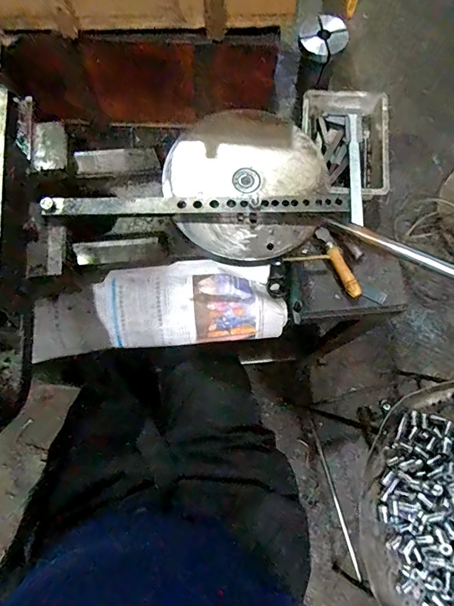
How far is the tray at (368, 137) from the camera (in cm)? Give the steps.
Edges: (364, 90), (364, 200)
Actual size ≈ 16.7 cm
Size in the image = 200 − 90 = 110 px
Focal length ≈ 400 px
Depth = focal length × actual size / size in the image = 400 × 16.7 / 110 = 60.7 cm
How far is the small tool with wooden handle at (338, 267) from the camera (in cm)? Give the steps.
Edges: (319, 227), (357, 298)
Actual size ≈ 11.3 cm
Size in the image = √((357 − 319)² + (298 − 227)²) = 81 px
Depth = focal length × actual size / size in the image = 400 × 11.3 / 81 = 55.8 cm
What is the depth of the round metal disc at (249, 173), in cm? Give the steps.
Edges: (161, 185), (329, 185)
Actual size ≈ 19.4 cm
Size in the image = 329 − 161 = 168 px
Depth = focal length × actual size / size in the image = 400 × 19.4 / 168 = 46.2 cm
